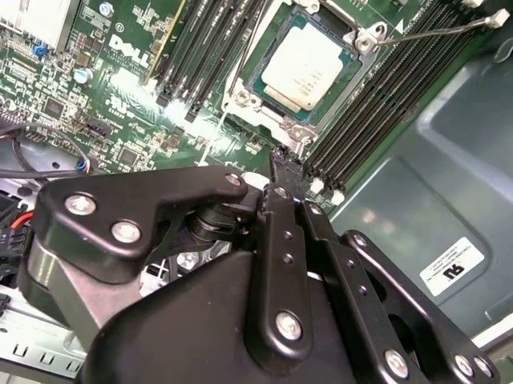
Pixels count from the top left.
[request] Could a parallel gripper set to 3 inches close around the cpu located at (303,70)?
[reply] yes
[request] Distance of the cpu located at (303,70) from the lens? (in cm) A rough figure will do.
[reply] 20 centimetres
